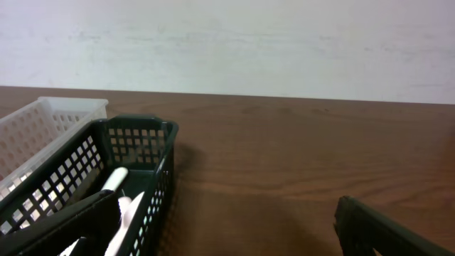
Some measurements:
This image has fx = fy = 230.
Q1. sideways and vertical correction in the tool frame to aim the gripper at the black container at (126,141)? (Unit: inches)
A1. Left 5.8 inches; down 3.5 inches.

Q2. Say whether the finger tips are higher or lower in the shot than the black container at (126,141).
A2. Lower.

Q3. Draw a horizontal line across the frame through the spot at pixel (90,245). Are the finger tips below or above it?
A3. Above.

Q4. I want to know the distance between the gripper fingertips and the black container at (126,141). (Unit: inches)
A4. 11.2 inches.

